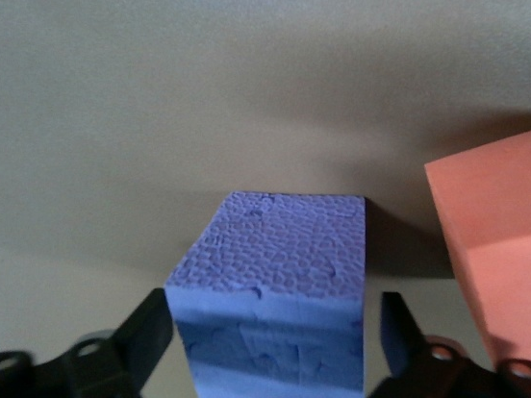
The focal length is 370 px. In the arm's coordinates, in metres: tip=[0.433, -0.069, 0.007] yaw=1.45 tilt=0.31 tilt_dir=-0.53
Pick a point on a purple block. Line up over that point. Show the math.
Purple block: at (279, 297)
Going straight down, the gripper lands at: (283, 287)
Gap right in the picture: about 0.011 m
Gap up in the picture: about 0.046 m, ignoring height (the point only appears below the landing spot because of the viewpoint)
Picture right, in the arm's axes = (cos(yaw), sin(yaw)) = (cos(1.45), sin(1.45)) = (0.121, 0.993)
Picture up, in the arm's axes = (-sin(yaw), cos(yaw)) = (-0.993, 0.121)
Move = gap right * picture right + gap up * picture up = 0.011 * (0.121, 0.993) + 0.046 * (-0.993, 0.121) = (-0.044, 0.016) m
New position = tip + move = (0.433, -0.069) + (-0.044, 0.016) = (0.389, -0.053) m
Distance to move = sqrt((-0.044)^2 + 0.016^2) = 0.047 m
Lined up to begin with (within 0.02 m)? 0.047 >= 0.02, so no
